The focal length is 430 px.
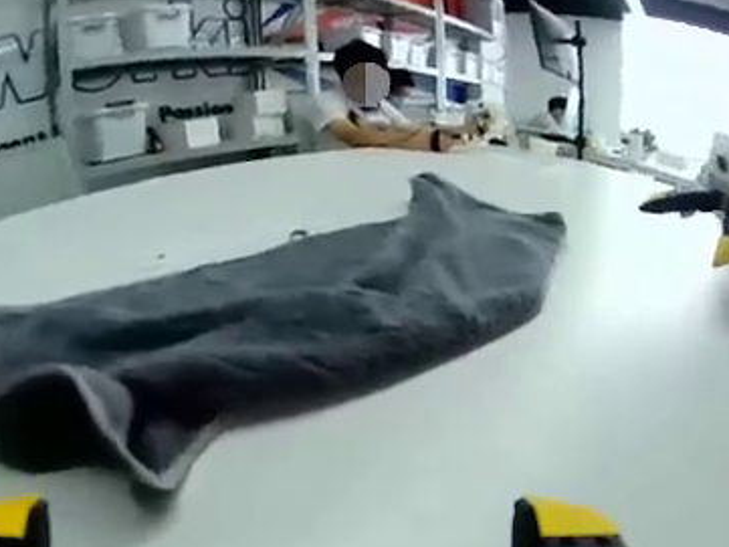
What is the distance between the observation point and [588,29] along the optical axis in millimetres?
4484

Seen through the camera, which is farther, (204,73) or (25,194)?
(204,73)

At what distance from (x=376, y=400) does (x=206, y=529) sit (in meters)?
0.121

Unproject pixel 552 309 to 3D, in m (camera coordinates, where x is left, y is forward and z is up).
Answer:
(-0.170, 0.356, -0.029)

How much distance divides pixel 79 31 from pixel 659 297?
2.382 meters

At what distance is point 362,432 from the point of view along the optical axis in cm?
21.3

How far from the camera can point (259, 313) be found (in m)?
0.260

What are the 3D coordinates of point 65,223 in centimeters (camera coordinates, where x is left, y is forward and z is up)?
(51.4, 60.6, 10.1)

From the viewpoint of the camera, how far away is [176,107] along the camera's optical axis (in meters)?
2.589

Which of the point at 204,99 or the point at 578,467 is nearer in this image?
the point at 578,467

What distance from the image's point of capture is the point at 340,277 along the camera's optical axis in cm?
36.1

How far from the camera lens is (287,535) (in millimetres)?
150

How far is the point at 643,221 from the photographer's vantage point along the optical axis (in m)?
0.744

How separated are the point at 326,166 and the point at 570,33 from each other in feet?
5.998

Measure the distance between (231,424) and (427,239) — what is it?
28.3 centimetres

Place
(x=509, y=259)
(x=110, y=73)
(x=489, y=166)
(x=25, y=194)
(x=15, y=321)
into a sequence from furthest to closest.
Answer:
(x=110, y=73) > (x=25, y=194) > (x=489, y=166) > (x=509, y=259) > (x=15, y=321)

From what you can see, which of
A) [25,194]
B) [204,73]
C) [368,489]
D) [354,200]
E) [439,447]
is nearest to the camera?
[368,489]

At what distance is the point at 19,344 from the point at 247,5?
11.156ft

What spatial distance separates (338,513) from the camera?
163 mm

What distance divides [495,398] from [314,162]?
96.6 cm

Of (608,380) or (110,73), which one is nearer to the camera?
(608,380)

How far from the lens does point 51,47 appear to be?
173.6 cm

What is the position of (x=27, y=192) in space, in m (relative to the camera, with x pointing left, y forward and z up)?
(1.740, 1.695, 0.480)
